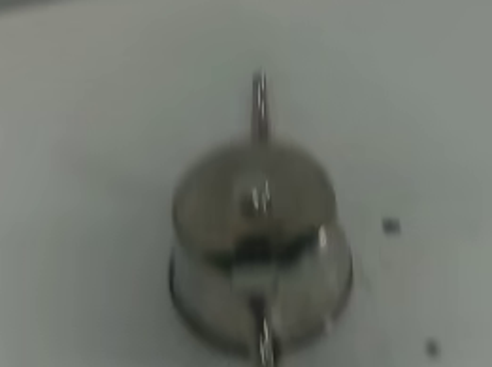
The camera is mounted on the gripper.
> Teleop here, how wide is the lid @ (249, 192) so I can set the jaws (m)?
0.07 metres.
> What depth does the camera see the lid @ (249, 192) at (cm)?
50 centimetres.
